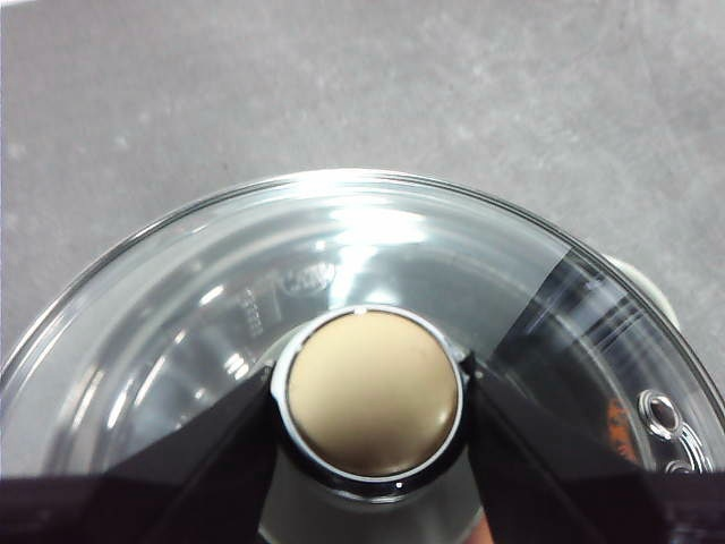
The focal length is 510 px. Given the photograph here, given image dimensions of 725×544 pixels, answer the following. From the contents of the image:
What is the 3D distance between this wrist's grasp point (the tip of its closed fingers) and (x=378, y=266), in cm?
7.8

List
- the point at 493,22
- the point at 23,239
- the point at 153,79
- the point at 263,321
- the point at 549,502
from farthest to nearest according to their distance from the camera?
the point at 493,22 > the point at 153,79 > the point at 23,239 > the point at 263,321 > the point at 549,502

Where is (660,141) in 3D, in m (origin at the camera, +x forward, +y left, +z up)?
(0.465, -0.261, 0.119)

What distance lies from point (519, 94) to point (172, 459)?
0.479m

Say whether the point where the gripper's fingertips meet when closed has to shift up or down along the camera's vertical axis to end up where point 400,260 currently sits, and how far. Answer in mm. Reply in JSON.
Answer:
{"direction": "up", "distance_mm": 32}

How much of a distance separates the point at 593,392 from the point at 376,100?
0.357 metres

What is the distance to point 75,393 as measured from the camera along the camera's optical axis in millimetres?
172

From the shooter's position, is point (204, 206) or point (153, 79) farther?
point (153, 79)

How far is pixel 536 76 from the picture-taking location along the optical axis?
0.500m

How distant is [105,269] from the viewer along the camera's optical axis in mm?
184

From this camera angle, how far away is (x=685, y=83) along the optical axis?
0.508 m

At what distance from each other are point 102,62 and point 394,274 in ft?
1.359

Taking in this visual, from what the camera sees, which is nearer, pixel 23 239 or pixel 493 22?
pixel 23 239

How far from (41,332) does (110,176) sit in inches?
10.69

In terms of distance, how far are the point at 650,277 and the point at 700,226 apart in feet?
0.244

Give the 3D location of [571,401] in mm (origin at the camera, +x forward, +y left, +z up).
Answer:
(183, -71, -46)

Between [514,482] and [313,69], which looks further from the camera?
[313,69]

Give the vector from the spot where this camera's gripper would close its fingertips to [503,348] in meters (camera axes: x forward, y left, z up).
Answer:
(0.063, -0.050, -0.002)

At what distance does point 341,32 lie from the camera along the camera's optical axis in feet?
1.687

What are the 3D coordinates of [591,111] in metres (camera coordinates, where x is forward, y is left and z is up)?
(0.479, -0.204, 0.150)

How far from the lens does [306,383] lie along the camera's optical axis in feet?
0.350

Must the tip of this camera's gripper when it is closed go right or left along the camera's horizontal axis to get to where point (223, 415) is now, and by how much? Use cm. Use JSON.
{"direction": "left", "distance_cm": 2.8}

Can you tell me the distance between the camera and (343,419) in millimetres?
103

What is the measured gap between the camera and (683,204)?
0.430 meters

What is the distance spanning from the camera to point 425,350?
0.110 m

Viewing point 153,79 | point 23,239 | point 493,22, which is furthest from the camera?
point 493,22

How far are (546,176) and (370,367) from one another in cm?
37.5
